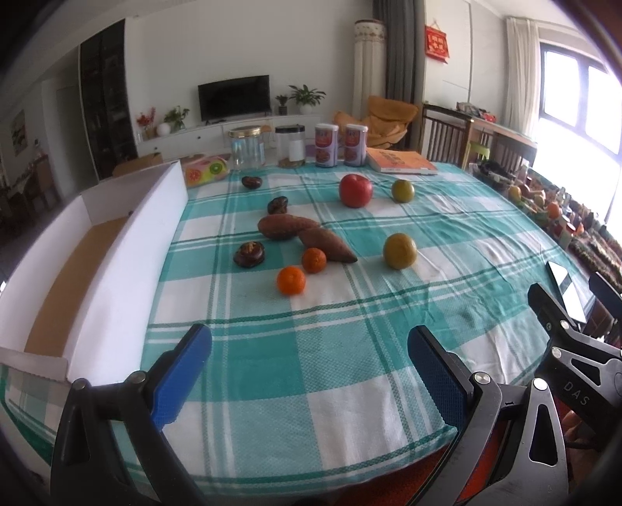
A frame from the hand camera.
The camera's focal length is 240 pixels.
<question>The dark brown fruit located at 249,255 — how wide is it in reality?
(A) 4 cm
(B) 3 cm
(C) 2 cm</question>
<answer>(A)</answer>
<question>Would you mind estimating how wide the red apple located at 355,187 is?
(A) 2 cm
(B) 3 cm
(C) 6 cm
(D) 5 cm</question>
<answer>(C)</answer>
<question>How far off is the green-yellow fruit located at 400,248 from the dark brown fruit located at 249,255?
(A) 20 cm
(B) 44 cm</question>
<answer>(A)</answer>
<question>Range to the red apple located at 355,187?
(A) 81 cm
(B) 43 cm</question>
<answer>(B)</answer>
